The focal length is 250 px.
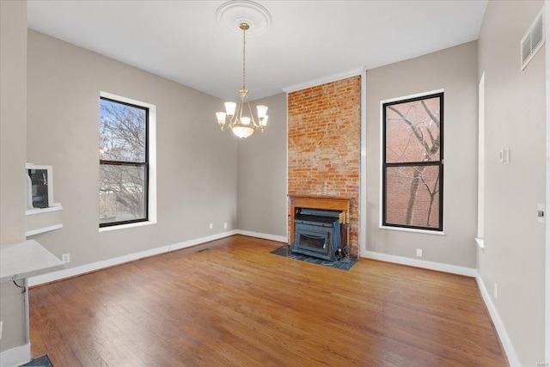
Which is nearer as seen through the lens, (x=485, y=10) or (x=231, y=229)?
(x=485, y=10)

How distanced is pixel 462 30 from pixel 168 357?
4.67m

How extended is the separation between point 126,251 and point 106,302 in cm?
144

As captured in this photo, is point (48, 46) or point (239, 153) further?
point (239, 153)

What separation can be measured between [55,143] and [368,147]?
14.9ft

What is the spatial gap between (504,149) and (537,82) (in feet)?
2.41

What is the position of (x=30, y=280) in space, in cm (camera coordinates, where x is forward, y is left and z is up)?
(300, 298, -118)

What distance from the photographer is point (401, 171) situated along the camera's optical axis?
3926 mm

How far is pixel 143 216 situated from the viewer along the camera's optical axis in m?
4.39

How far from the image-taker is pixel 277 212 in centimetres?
535

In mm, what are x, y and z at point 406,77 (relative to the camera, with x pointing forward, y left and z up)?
(3822, -2040, 1645)

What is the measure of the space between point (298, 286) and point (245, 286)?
670mm

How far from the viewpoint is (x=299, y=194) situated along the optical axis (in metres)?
4.75

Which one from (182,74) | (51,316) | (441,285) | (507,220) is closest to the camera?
(507,220)

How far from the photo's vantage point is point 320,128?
15.2 ft

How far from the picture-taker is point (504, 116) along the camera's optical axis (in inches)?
79.7

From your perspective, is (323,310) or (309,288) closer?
(323,310)

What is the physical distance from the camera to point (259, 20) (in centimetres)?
284

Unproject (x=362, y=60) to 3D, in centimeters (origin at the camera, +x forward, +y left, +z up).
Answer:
(384, -137, 192)

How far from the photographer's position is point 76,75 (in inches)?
134

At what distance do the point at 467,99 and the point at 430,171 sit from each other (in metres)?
1.07

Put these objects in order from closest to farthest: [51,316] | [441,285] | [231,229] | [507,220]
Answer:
[507,220] → [51,316] → [441,285] → [231,229]

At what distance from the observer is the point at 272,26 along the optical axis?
2979mm
